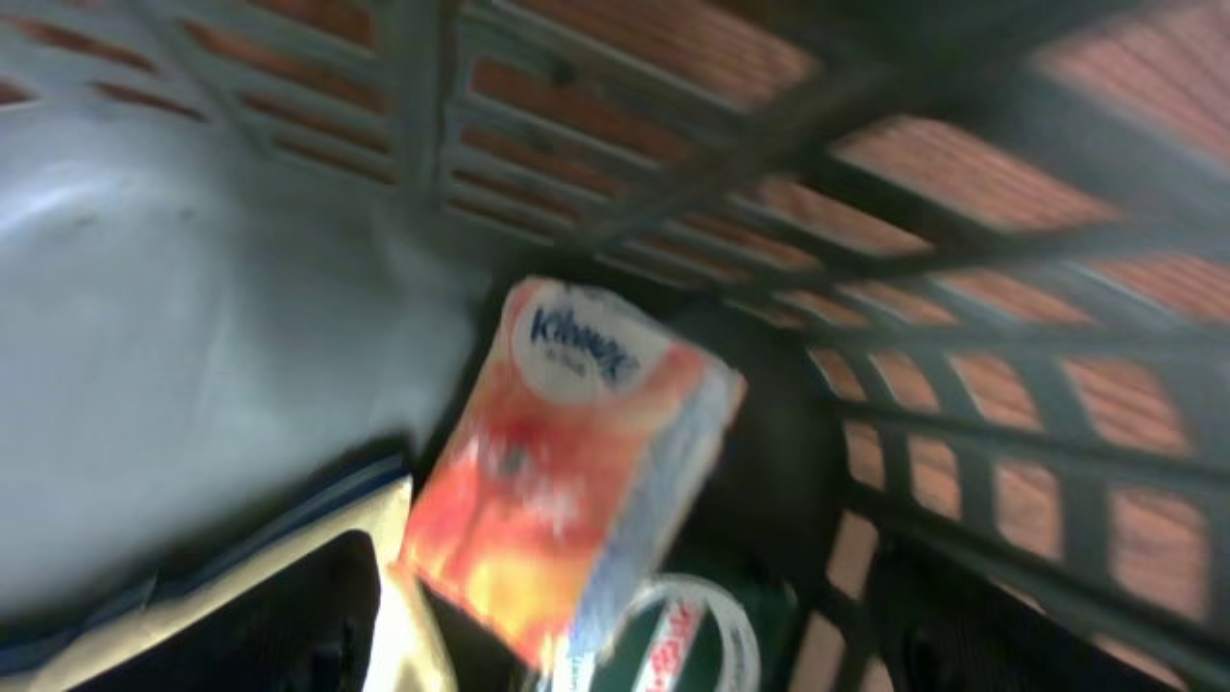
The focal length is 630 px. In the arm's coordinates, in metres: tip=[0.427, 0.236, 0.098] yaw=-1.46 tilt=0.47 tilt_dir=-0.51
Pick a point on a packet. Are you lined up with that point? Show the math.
Packet: pixel (579, 458)
Going straight down, the gripper lands at: (566, 498)
Offset right in the image ≈ 0.003 m
Offset up in the image ≈ 0.008 m
Image right, in the arm's axes = (cos(yaw), sin(yaw)) = (cos(-1.46), sin(-1.46)) = (0.111, -0.994)
Image up, in the arm's axes = (-sin(yaw), cos(yaw)) = (0.994, 0.111)
Move = offset right × image right + offset up × image up = 0.003 × (0.111, -0.994) + 0.008 × (0.994, 0.111) = (0.008, -0.002) m
Target = tip + move = (0.427, 0.236) + (0.008, -0.002) = (0.435, 0.234) m
Length of the move = √(0.008² + (-0.002)²) = 0.008 m
Lined up (within 0.02 m)? 0.008 < 0.02, so yes
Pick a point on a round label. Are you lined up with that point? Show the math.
Round label: pixel (587, 348)
Going straight down, the gripper lands at: (566, 498)
Offset right in the image ≈ 0.005 m
Offset up in the image ≈ 0.030 m
Image right, in the arm's axes = (cos(yaw), sin(yaw)) = (cos(-1.46), sin(-1.46)) = (0.111, -0.994)
Image up, in the arm's axes = (-sin(yaw), cos(yaw)) = (0.994, 0.111)
Move = offset right × image right + offset up × image up = 0.005 × (0.111, -0.994) + 0.030 × (0.994, 0.111) = (0.030, -0.002) m
Target = tip + move = (0.427, 0.236) + (0.030, -0.002) = (0.457, 0.234) m
Length of the move = √(0.030² + (-0.002)²) = 0.030 m
Lined up (within 0.02 m)? 0.030 ≥ 0.02, so no
